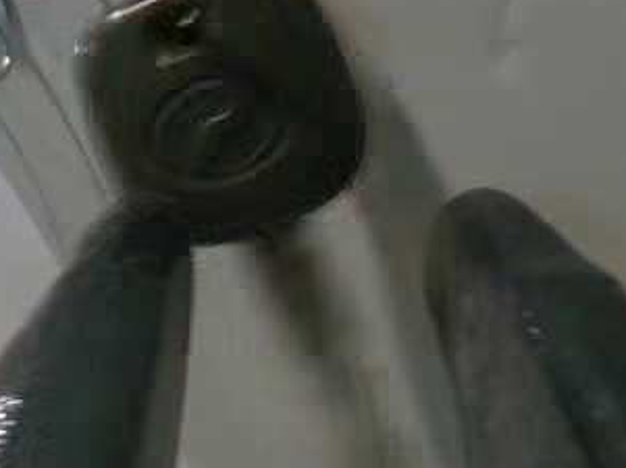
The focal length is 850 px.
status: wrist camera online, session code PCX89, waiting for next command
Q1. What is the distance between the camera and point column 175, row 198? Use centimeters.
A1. 10.8

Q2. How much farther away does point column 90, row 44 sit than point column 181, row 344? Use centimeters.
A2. 2.0

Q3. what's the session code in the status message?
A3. it's PCX89

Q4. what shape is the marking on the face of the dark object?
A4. it's a round, ring-like circle.

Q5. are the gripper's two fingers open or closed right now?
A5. they're open, with a clear gap between them.

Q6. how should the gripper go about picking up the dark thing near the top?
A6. line the fingers up on either side of it and close gently so it doesn't slip.

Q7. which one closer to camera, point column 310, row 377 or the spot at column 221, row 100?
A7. spot at column 221, row 100

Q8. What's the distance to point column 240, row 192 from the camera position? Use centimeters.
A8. 10.9

